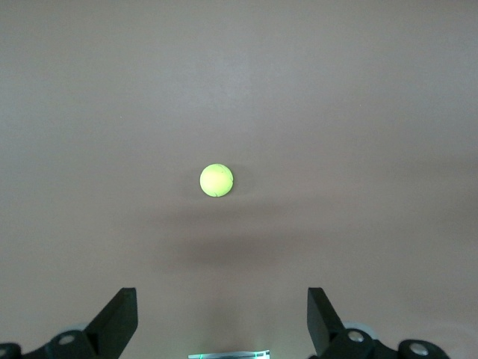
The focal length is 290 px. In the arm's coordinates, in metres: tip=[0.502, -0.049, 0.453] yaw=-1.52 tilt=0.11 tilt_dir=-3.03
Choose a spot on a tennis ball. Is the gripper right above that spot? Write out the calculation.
Tennis ball: at (216, 177)
Going straight down, the gripper lands at: (234, 169)
Error right in the image: about -0.034 m
Error up in the image: about -0.007 m
Image right, in the arm's axes = (cos(yaw), sin(yaw)) = (cos(-1.52), sin(-1.52)) = (0.051, -0.999)
Image up, in the arm's axes = (-sin(yaw), cos(yaw)) = (0.999, 0.051)
Move = error right * image right + error up * image up = -0.034 * (0.051, -0.999) + (-0.007) * (0.999, 0.051) = (-0.009, 0.034) m
Target = tip + move = (0.502, -0.049) + (-0.009, 0.034) = (0.493, -0.015) m
Length of the move = sqrt((-0.009)^2 + 0.034^2) = 0.035 m
Lined up (within 0.02 m)? 0.035 >= 0.02, so no
